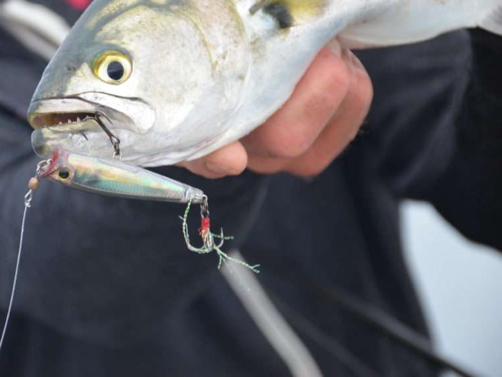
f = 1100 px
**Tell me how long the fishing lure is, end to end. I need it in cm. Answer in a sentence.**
Along its longest axis, the fishing lure measures 12.0 cm.

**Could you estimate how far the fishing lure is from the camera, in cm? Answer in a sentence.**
From the viewpoint of this photo, the fishing lure is 57.0 cm away.

